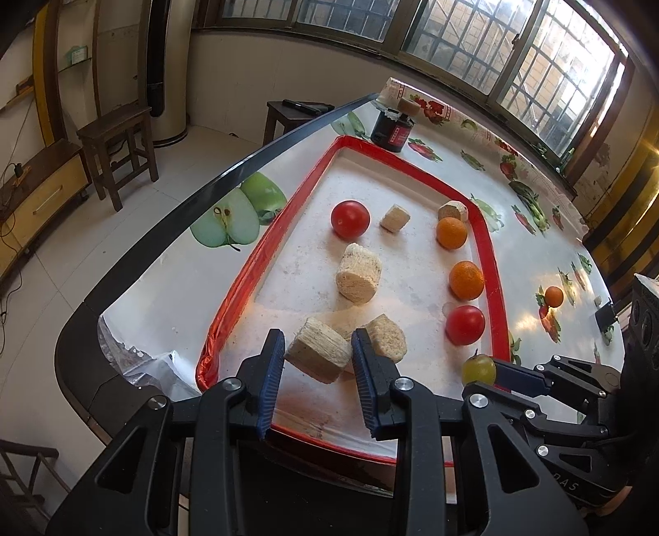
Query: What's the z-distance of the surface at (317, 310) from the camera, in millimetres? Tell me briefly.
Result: The surface at (317, 310) is at a depth of 164 millimetres.
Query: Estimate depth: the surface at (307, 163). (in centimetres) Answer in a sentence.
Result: The surface at (307, 163) appears at a camera distance of 24.4 centimetres.
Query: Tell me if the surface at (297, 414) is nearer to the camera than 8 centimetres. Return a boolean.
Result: False
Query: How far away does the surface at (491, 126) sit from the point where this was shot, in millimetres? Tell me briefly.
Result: The surface at (491, 126) is at a depth of 965 millimetres.
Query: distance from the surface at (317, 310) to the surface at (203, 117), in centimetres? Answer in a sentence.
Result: The surface at (317, 310) and the surface at (203, 117) sit about 208.9 centimetres from each other.
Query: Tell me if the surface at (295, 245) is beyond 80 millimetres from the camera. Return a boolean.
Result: True
